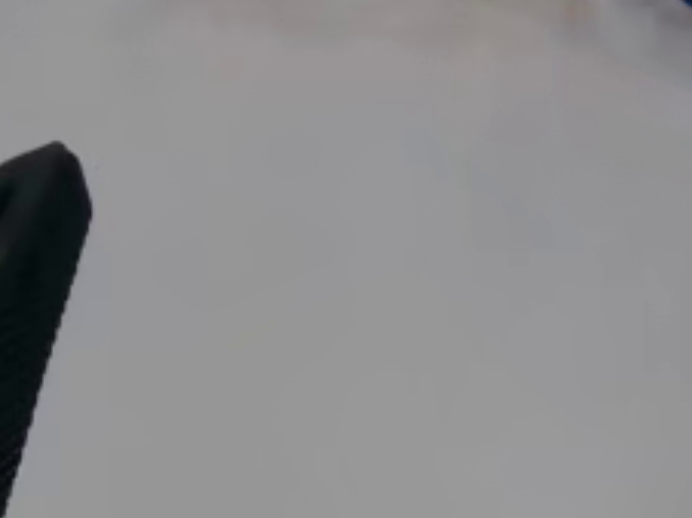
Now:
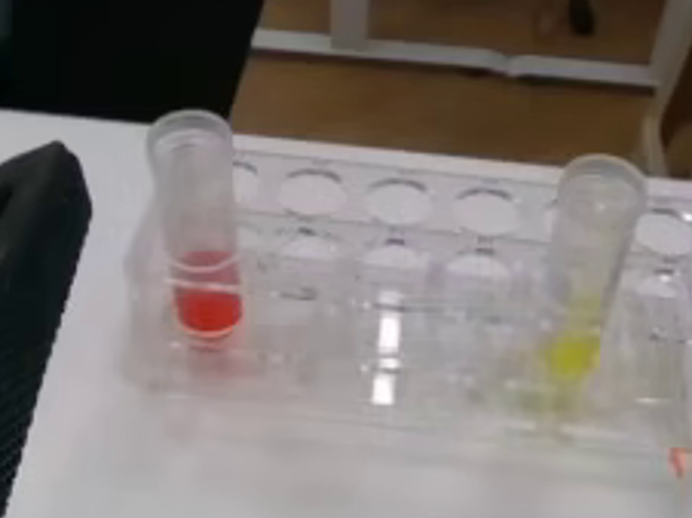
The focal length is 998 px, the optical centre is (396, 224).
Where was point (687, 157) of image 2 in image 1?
hidden
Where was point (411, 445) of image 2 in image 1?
out of view
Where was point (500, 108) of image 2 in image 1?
hidden
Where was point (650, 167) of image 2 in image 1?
hidden
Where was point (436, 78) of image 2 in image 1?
hidden
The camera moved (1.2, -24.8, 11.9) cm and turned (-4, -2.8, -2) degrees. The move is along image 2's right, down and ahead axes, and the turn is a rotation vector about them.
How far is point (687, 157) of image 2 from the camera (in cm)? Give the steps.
Match in image 1: hidden, so can't triangulate
Depth ≈ 164.4 cm
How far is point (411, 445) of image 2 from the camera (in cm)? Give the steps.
Match in image 1: out of view, so can't triangulate
Depth ≈ 40.8 cm
